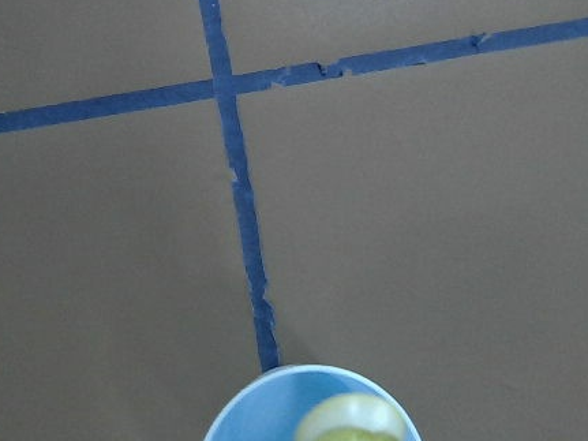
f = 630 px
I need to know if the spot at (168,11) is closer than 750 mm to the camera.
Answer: Yes.
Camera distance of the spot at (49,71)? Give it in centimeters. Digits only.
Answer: 29.8
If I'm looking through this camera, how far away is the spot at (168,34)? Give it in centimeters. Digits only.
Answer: 30.3
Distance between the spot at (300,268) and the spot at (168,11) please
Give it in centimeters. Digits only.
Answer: 14.1
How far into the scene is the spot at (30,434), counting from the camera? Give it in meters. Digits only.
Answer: 0.284
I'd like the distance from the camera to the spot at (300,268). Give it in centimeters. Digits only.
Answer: 29.8
